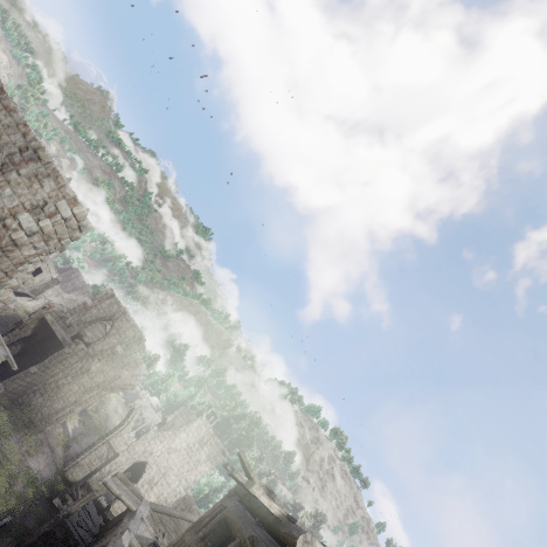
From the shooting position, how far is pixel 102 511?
26189 millimetres

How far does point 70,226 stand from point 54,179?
1.68 meters

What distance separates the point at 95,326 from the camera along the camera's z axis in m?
45.0

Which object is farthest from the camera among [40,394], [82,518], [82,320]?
[82,320]

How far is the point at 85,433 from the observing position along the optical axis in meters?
40.3

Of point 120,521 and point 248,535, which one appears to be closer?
point 248,535

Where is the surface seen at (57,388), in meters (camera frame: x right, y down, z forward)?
(-18.29, 9.75, 31.51)

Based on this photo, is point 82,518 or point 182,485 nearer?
point 82,518

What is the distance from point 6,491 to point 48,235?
17.5 metres

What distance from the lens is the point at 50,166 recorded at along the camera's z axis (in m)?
13.1

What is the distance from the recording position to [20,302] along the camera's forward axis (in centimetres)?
5633

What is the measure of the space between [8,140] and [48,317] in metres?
19.0

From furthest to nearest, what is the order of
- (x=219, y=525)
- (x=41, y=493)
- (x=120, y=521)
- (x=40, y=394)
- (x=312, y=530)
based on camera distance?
(x=312, y=530)
(x=40, y=394)
(x=41, y=493)
(x=120, y=521)
(x=219, y=525)

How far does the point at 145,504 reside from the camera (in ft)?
78.0

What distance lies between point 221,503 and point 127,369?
25.6 meters

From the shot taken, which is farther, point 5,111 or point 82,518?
point 82,518

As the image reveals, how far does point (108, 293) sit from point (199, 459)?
1738 cm

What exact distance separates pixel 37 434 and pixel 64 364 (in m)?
5.59

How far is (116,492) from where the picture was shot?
20779mm

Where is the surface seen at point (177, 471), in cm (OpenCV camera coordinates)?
(-836, 1706, 3225)

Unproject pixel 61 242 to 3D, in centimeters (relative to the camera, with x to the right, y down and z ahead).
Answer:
(-806, -117, 1406)

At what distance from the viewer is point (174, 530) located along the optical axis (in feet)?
80.9

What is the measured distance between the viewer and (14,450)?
79.4 ft
